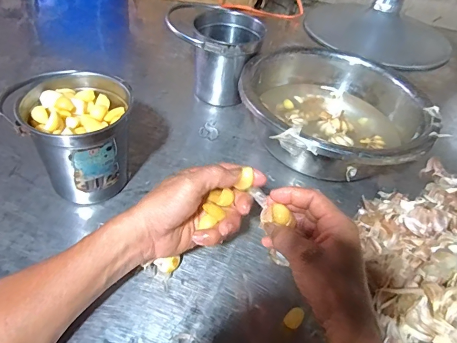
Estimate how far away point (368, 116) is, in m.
0.527
